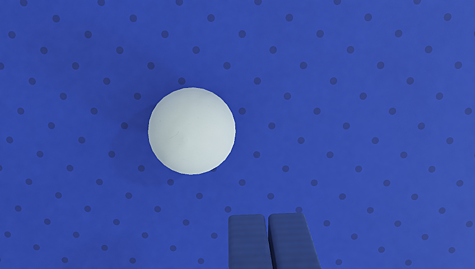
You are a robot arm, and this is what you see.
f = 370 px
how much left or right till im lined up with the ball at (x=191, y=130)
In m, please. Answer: 0.026 m to the left.
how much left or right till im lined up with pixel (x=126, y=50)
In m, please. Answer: 0.061 m to the left.
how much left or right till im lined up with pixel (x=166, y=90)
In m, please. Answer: 0.042 m to the left.
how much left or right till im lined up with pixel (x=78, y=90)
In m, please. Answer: 0.087 m to the left.
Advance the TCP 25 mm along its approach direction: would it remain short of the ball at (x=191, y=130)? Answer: Yes.
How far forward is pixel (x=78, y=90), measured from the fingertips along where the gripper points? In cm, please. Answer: Approx. 9.2 cm.
